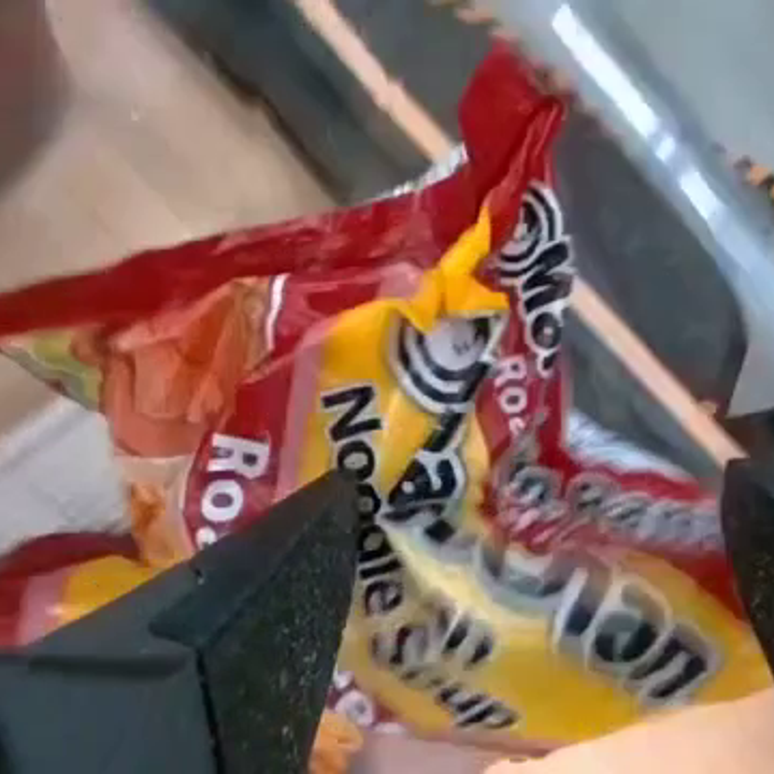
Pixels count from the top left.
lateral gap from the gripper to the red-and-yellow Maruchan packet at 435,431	left 1.7 centimeters
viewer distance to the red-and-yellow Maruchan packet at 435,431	11.3 centimeters
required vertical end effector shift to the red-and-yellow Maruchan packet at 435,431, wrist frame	up 0.9 centimeters
